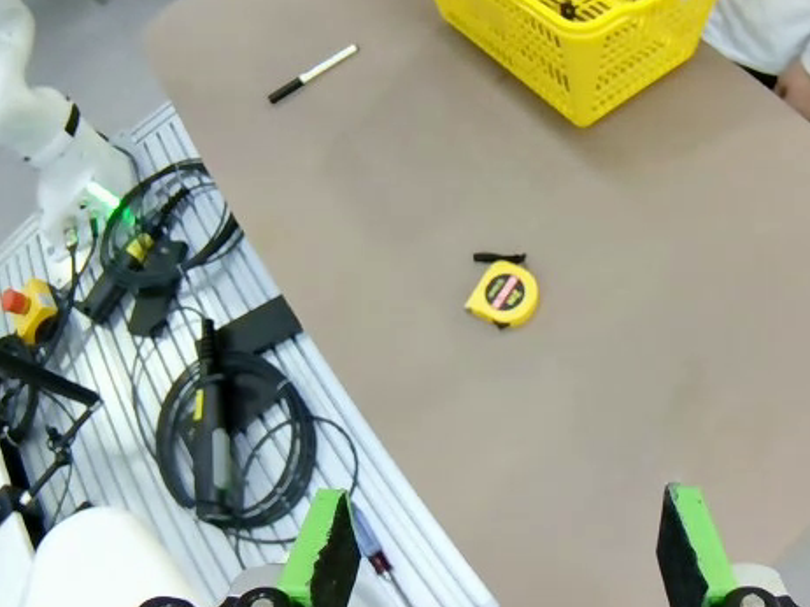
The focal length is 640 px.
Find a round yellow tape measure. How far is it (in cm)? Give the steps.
Location: (504, 299)
Endpoints: (500, 327), (503, 257)
Apparent size = √((503 − 500)² + (327 − 257)²) = 70 px
Real size ≈ 7.0 cm
Distance from the camera = focal length × real size / apparent size = 640 × 7.0 / 70 = 64.0 cm
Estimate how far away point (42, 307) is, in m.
0.90
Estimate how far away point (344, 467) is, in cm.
76.8
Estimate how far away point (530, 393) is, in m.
0.60
